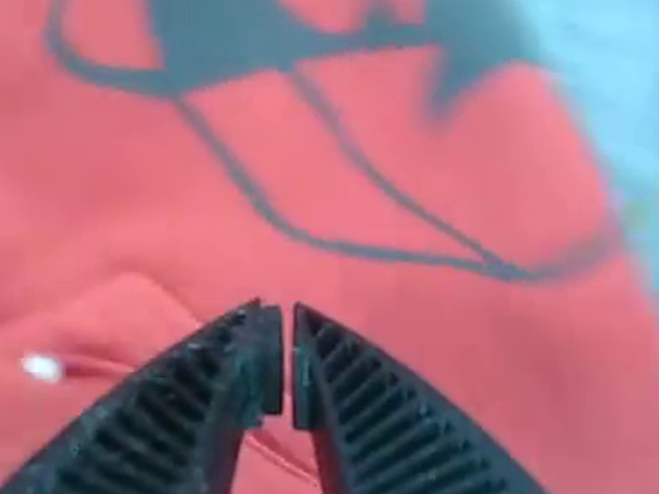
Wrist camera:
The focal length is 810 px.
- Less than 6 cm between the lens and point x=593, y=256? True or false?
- false
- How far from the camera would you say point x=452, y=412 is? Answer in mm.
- 104 mm
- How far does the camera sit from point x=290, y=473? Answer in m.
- 0.161 m
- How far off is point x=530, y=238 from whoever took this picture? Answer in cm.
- 15.7 cm
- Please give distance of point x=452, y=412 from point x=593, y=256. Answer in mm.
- 69 mm
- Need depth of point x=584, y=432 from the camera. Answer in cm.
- 17.0 cm
